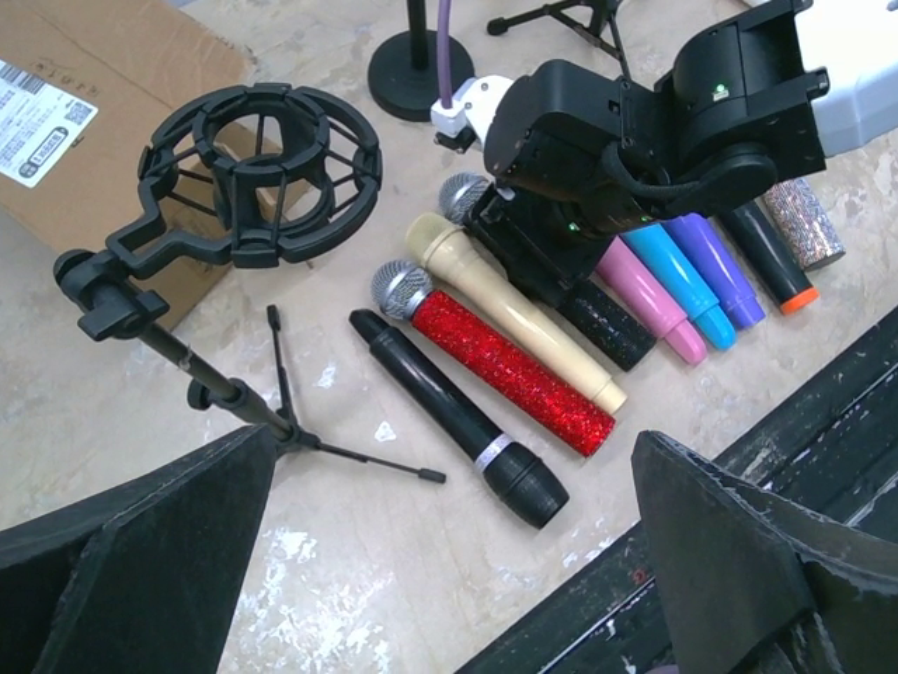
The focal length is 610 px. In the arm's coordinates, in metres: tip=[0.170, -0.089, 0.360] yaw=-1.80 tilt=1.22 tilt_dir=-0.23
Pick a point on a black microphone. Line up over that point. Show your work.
Black microphone: pixel (521, 480)
Going straight down, the gripper lands at: (463, 536)
Offset right in the image ~ 0.043 m
Offset up in the image ~ 0.038 m
Image right, in the arm's axes = (cos(yaw), sin(yaw)) = (cos(-1.80), sin(-1.80)) = (-0.227, -0.974)
Image up, in the arm's axes = (-sin(yaw), cos(yaw)) = (0.974, -0.227)
Move = offset right * image right + offset up * image up = 0.043 * (-0.227, -0.974) + 0.038 * (0.974, -0.227) = (0.027, -0.051) m
Target = tip + move = (0.170, -0.089) + (0.027, -0.051) = (0.197, -0.140) m
Distance to move = sqrt(0.027**2 + (-0.051)**2) = 0.058 m
Lined up before moving (within 0.02 m)? 0.058 >= 0.02, so no
